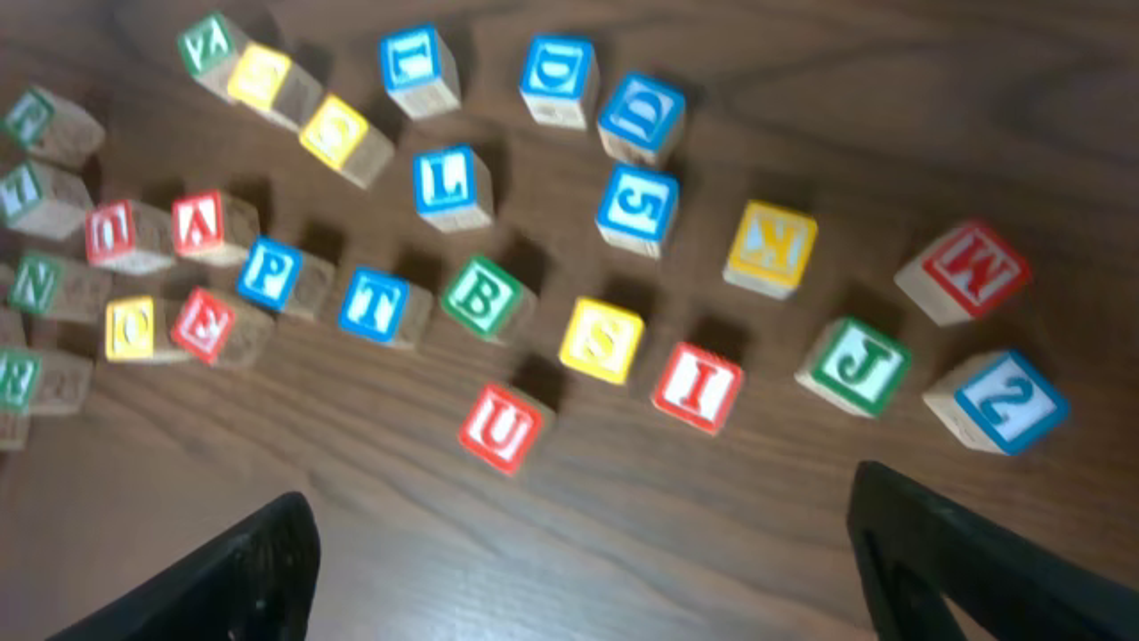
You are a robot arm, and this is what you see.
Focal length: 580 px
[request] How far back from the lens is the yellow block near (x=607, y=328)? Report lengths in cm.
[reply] 25.3 cm
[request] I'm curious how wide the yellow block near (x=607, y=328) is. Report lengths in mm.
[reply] 30 mm
